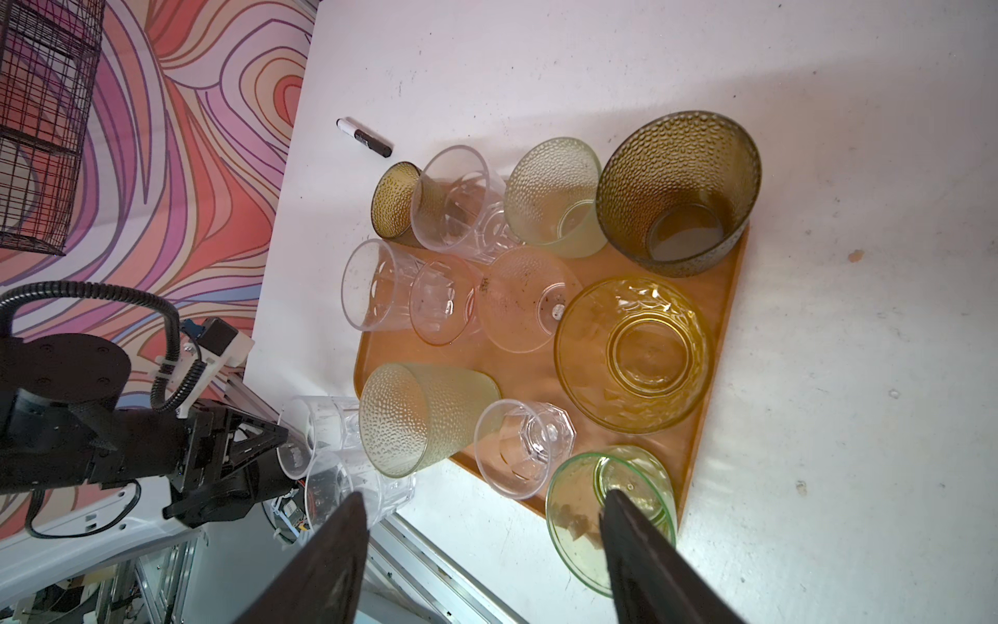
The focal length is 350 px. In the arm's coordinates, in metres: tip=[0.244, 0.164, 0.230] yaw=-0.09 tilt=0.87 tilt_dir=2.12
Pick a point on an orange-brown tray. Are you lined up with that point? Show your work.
Orange-brown tray: at (524, 375)
Where the gripper would land if it went straight down: (636, 425)
Error right in the image ≈ -0.095 m
Error up in the image ≈ 0.038 m
Image right, in the arm's axes = (cos(yaw), sin(yaw)) = (cos(-0.09), sin(-0.09)) = (0.996, -0.090)
Image up, in the arm's axes = (-sin(yaw), cos(yaw)) = (0.090, 0.996)
Move = error right × image right + error up × image up = -0.095 × (0.996, -0.090) + 0.038 × (0.090, 0.996) = (-0.091, 0.046) m
New position = tip + move = (0.244, 0.164) + (-0.091, 0.046) = (0.153, 0.210) m
Distance to move = √((-0.091)² + 0.046²) = 0.102 m
Lined up (within 0.02 m)? 0.102 ≥ 0.02, so no
